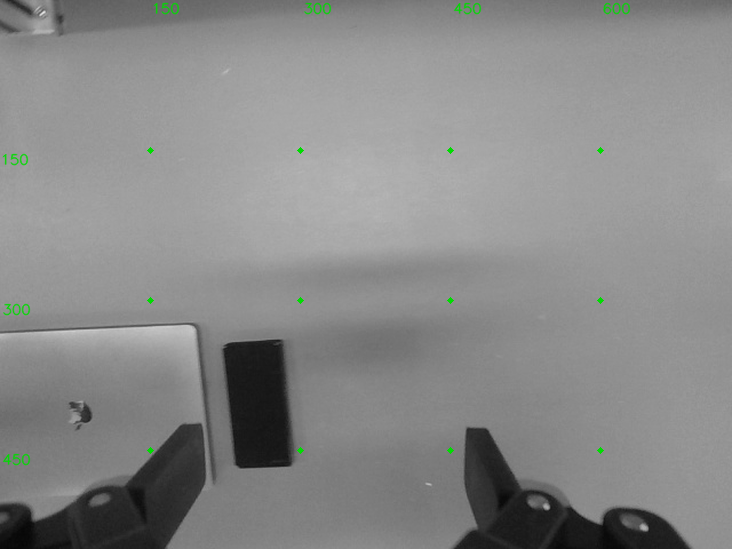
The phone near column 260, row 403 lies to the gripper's left.
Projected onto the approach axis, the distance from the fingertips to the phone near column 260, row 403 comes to 35.9 centimeters.
